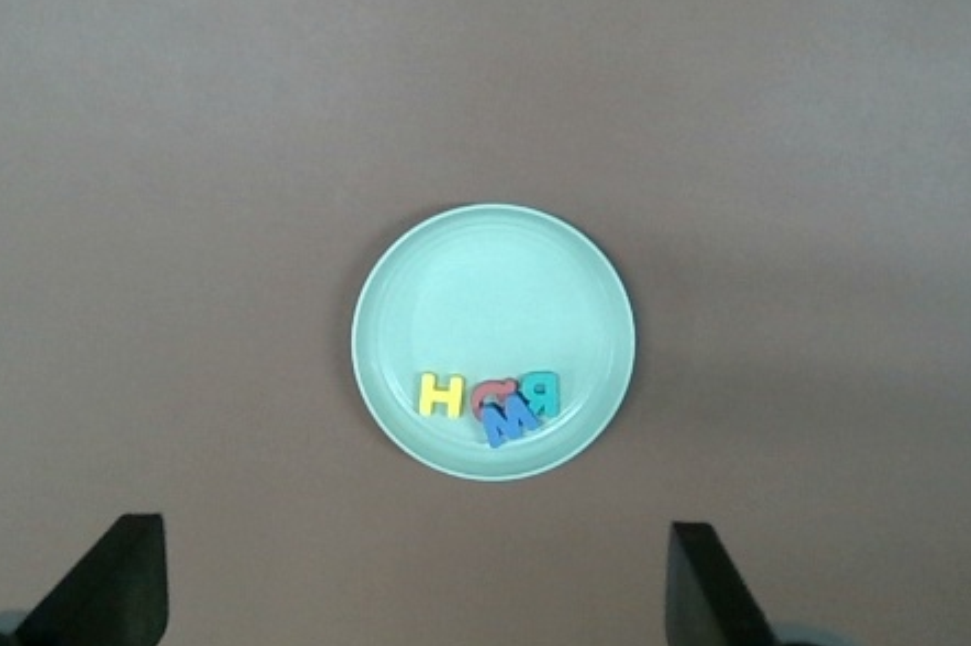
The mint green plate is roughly 20.0 centimetres across.
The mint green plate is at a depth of 61.8 centimetres.
